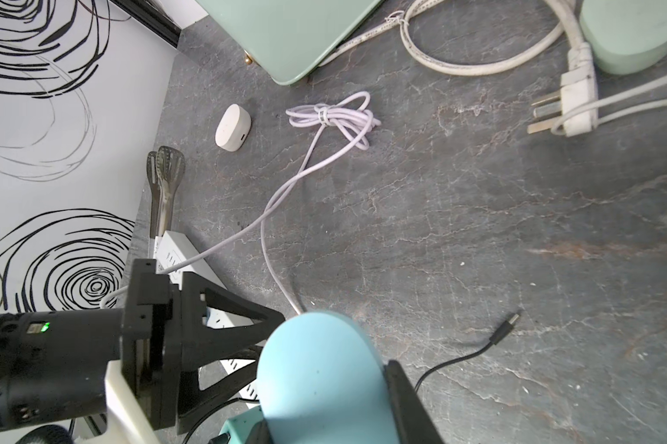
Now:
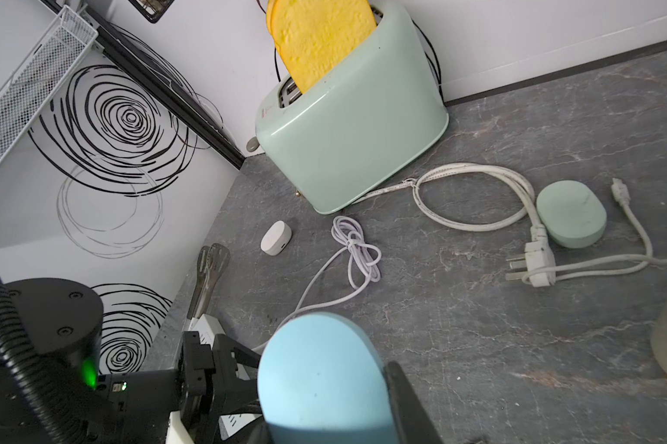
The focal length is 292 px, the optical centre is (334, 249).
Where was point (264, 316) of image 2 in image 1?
[234, 224]
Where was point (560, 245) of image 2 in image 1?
[607, 73]
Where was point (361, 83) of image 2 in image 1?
out of view
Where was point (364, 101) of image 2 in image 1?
out of view
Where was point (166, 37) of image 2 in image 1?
out of view
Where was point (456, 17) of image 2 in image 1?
out of view
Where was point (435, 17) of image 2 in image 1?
out of view
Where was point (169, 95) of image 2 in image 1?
out of view
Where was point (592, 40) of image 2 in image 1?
out of view
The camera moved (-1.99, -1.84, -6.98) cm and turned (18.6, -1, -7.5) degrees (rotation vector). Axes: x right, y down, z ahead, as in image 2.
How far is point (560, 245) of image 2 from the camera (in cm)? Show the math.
In image 1: (607, 73)
Lens distortion: small, but non-square pixels can throw off triangulation
Depth ≈ 34.0 cm
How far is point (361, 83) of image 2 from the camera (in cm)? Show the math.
In image 1: out of view, so can't triangulate
Depth ≈ 38.2 cm
